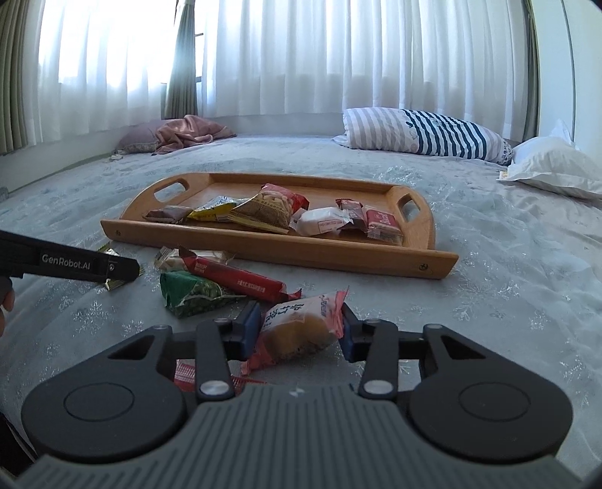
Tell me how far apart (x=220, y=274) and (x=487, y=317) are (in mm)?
200

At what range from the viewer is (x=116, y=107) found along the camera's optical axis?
43.59 inches

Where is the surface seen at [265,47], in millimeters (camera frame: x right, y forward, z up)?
(-212, 1477, 1234)

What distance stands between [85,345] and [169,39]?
199.0 cm

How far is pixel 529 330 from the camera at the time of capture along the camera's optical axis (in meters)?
0.151

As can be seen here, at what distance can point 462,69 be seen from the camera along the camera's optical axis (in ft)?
4.228

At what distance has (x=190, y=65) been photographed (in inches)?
58.29

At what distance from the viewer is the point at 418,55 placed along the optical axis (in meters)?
1.317

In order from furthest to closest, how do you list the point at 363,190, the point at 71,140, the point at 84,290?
the point at 71,140 → the point at 363,190 → the point at 84,290

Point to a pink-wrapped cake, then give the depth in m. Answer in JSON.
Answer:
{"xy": [301, 327], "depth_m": 0.125}

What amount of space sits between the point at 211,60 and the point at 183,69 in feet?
0.708

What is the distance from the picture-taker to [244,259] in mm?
256

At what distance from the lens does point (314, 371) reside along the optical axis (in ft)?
0.438

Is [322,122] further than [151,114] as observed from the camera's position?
Yes

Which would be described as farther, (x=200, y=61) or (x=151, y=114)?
(x=200, y=61)

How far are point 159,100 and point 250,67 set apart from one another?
619 mm

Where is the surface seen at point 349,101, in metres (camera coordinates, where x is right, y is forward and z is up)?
(0.307, 1.538, 0.843)

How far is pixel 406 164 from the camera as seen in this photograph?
0.836 metres
